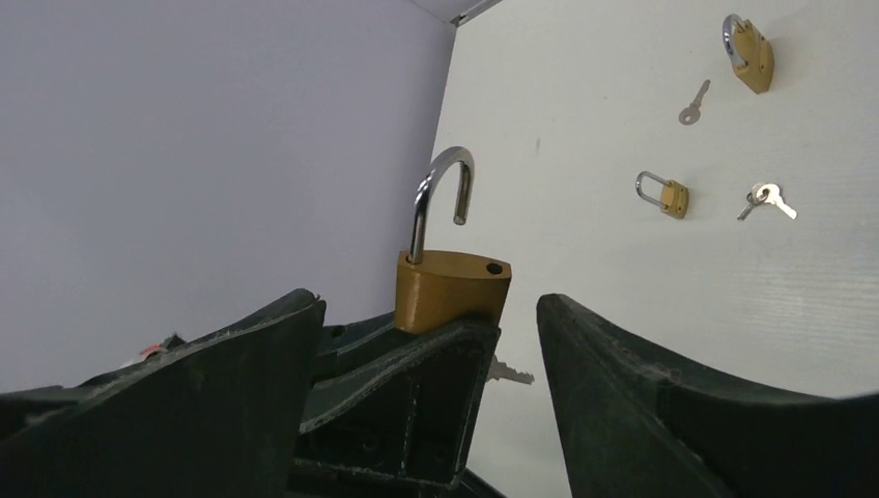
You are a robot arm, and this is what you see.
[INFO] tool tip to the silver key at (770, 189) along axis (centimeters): 17.9
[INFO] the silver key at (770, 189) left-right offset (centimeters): right 26.7
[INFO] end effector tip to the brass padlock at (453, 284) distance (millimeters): 12
